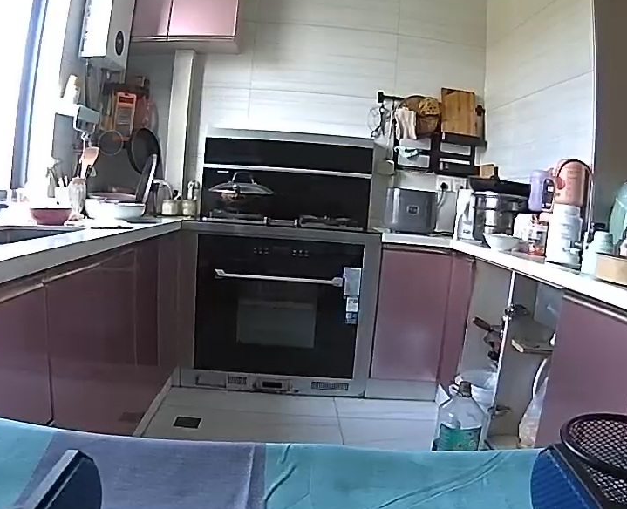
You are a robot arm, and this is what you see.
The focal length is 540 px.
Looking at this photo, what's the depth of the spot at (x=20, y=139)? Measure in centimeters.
Approximately 208.0 centimeters.

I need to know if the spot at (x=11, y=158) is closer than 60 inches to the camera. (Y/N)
N.

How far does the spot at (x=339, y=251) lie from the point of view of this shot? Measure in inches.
Approximately 95.5 inches.

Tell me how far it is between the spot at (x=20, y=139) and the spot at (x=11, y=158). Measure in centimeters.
Approximately 9.3 centimeters.

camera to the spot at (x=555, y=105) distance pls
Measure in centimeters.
Approximately 204.5 centimeters.

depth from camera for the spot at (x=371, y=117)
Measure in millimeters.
Approximately 2929 millimeters.

